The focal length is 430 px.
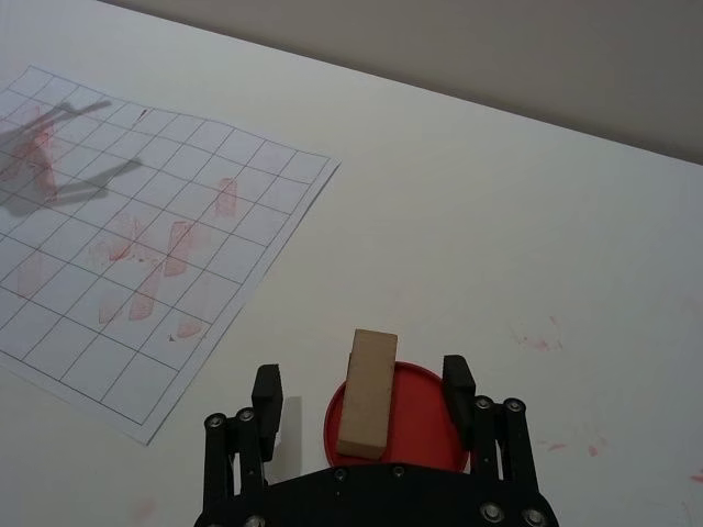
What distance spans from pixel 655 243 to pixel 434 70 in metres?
0.201

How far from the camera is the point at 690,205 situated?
10.78 inches

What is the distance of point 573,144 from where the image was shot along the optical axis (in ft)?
0.993

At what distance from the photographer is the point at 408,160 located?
30.6 centimetres

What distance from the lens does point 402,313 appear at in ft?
0.820

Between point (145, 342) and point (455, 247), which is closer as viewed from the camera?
point (145, 342)

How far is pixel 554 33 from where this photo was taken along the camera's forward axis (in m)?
0.282

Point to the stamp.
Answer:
[367,390]

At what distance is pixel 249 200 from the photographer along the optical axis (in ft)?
0.966

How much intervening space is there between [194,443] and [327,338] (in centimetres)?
8.5

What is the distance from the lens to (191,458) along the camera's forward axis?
21.1cm

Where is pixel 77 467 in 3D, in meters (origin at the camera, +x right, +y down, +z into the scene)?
(-0.133, 0.100, 0.210)

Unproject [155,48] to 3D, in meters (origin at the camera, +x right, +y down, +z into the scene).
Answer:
(-0.171, -0.191, 0.380)

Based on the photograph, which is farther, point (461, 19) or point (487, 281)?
point (461, 19)

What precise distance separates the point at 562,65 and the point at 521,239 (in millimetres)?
130

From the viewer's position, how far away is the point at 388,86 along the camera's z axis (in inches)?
13.50

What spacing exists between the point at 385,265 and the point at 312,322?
0.058 metres

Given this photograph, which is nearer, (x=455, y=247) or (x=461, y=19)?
(x=455, y=247)
